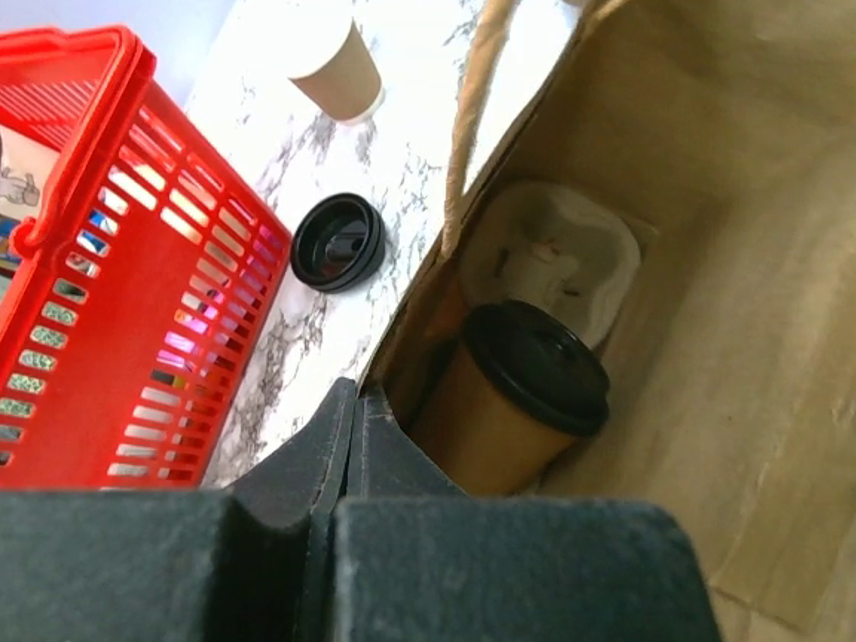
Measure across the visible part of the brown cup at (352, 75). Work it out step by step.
True span ~ 6.5 cm
Edge pixels: (320, 106), (371, 58)
Span in pixels = sqrt((371 - 320)**2 + (106 - 58)**2) = 70 px
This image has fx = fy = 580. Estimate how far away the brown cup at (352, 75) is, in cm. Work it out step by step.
Distance from the camera = focal length * true span / span in pixels = 580 * 6.5 / 70 = 53.9 cm
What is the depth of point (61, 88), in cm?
46.0
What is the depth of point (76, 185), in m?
0.34
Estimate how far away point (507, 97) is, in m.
0.51
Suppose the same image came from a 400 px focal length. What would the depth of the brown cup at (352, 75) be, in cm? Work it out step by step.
Distance from the camera = focal length * true span / span in pixels = 400 * 6.5 / 70 = 37.1 cm
